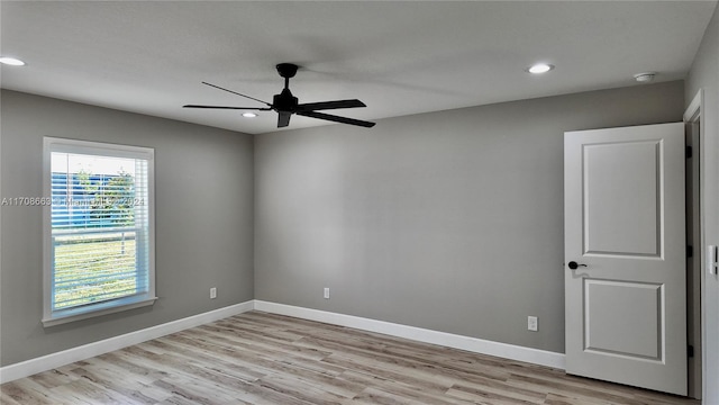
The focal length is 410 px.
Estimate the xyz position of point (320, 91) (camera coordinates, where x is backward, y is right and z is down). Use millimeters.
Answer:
(-3521, -329, -941)

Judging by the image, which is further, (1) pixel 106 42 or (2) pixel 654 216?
(2) pixel 654 216

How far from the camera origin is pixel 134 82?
10.6 ft

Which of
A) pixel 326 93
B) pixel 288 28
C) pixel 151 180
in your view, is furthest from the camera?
pixel 151 180

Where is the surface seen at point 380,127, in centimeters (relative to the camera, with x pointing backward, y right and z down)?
(-462, 23, -83)

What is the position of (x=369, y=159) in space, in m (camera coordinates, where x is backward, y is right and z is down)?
(-4.71, 0.11, -0.49)

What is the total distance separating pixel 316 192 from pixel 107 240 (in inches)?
89.3

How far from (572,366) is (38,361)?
4524 mm

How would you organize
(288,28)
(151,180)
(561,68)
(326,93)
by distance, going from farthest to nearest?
1. (151,180)
2. (326,93)
3. (561,68)
4. (288,28)

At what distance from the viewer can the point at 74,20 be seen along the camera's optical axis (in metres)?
2.14

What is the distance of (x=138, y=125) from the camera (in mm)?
4316

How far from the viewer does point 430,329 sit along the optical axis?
4.30 m

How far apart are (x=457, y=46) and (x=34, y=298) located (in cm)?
394

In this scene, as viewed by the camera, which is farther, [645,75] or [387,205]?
[387,205]

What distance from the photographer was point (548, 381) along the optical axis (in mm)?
3354

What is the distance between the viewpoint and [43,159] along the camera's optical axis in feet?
11.7

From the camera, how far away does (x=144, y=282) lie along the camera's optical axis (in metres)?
4.37

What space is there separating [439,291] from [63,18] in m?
3.66

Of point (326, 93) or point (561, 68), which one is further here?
point (326, 93)

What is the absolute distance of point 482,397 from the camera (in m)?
3.09

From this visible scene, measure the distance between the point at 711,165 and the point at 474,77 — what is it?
61.6 inches

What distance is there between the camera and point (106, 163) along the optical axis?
4.03 m

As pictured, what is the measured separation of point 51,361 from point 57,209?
52.3 inches
